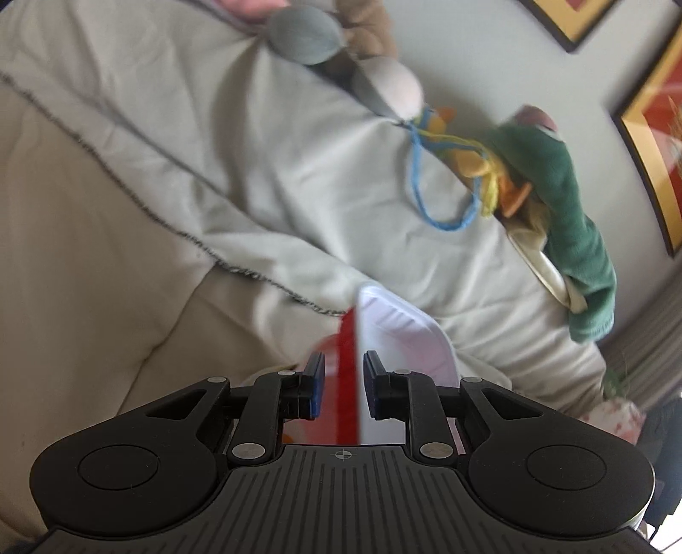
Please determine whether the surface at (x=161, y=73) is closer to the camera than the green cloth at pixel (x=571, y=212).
yes
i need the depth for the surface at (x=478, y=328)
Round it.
66cm
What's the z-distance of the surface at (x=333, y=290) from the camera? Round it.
52cm
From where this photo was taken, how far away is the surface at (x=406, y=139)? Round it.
49cm
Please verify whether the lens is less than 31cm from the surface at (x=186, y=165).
no
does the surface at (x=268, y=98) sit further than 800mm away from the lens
no
